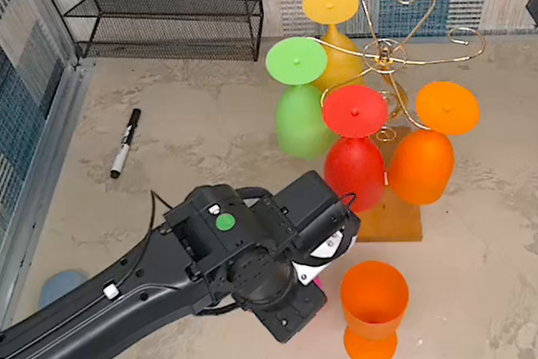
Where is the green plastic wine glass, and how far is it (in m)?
(296, 62), 0.742 m
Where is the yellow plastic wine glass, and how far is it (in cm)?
(333, 5), 80.2 cm
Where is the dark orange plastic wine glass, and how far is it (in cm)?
(375, 297), 79.6 cm
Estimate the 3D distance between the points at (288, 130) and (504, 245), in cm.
40.2
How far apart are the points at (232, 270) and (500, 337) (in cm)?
53.9
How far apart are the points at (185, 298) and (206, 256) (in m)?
0.034
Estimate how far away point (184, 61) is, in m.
1.207
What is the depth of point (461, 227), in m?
0.971
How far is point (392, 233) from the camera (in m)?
0.951
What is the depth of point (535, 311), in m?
0.888
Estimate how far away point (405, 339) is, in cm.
86.3
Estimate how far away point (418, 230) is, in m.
0.943
